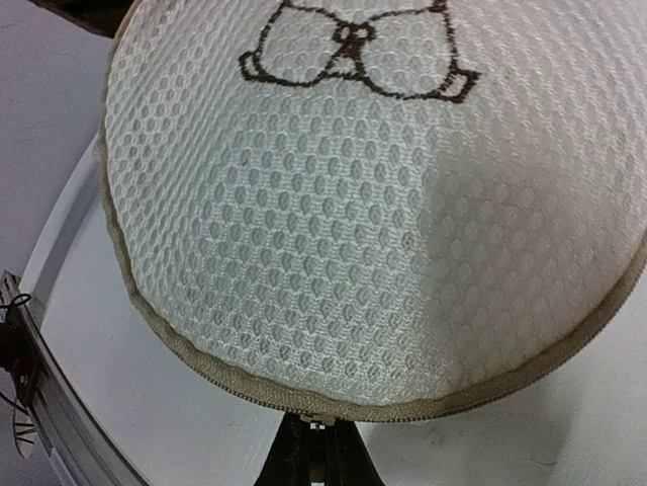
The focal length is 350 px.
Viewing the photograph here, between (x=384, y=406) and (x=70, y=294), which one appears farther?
(x=70, y=294)

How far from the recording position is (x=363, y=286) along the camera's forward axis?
0.256 ft

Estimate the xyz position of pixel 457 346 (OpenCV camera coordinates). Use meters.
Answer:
(0.030, 0.021, 0.067)

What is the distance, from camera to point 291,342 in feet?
0.263

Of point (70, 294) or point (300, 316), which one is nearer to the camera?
point (300, 316)

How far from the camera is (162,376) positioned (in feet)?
0.794

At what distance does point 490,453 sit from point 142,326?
27.8 cm

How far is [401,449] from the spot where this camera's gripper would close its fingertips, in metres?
0.094

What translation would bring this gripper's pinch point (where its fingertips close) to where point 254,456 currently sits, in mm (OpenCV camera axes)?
(-39, 80, 92)

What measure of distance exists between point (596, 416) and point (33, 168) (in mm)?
757

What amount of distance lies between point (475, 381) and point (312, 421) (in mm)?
39

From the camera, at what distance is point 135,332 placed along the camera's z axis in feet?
0.900

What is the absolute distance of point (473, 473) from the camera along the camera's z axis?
135mm

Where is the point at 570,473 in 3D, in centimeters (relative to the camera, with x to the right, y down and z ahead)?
(12.4, 11.2, 11.2)

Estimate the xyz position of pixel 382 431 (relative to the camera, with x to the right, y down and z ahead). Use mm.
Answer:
(35, 99, 164)

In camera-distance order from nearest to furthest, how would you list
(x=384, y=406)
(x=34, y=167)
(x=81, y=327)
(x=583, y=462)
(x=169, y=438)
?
(x=384, y=406)
(x=583, y=462)
(x=169, y=438)
(x=81, y=327)
(x=34, y=167)

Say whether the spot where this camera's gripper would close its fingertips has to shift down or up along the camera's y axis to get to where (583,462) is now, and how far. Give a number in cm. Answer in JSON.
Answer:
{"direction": "down", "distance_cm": 5.6}

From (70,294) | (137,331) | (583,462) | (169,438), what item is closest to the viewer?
(583,462)

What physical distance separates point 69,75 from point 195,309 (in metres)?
0.650

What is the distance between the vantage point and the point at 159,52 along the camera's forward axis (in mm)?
87

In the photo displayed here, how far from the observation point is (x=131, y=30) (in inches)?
3.40

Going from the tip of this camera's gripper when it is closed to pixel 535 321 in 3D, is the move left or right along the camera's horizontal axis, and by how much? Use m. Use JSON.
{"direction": "right", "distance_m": 0.045}

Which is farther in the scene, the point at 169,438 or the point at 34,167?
the point at 34,167

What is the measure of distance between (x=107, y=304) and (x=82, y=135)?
40.5 centimetres

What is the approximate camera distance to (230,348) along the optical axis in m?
0.085

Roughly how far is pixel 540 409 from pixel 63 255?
1.821ft

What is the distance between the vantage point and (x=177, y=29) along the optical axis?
85 mm
